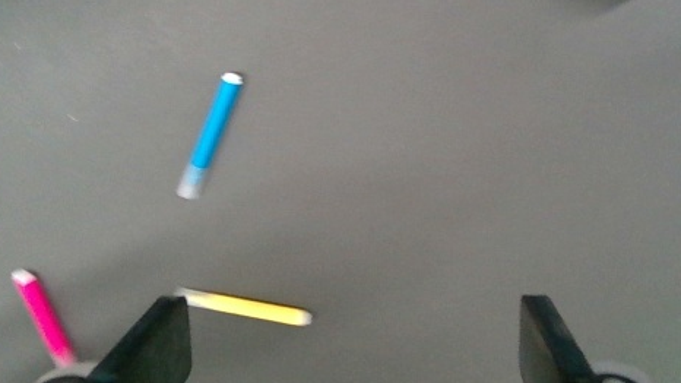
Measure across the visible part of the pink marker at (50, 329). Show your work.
Real size ~ 11.9 cm
Opposite edges: (20, 269), (68, 365)
Size in pixels = sqrt((68 - 20)**2 + (365 - 269)**2) = 107 px
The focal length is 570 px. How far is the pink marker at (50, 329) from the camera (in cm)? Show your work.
Distance = focal length * real size / size in pixels = 570 * 11.9 / 107 = 63.4 cm
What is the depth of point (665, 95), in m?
0.518
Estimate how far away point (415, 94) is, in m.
0.526
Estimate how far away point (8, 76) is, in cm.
53.6
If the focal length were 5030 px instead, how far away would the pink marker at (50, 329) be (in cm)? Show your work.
Distance = focal length * real size / size in pixels = 5030 * 11.9 / 107 = 559.4 cm
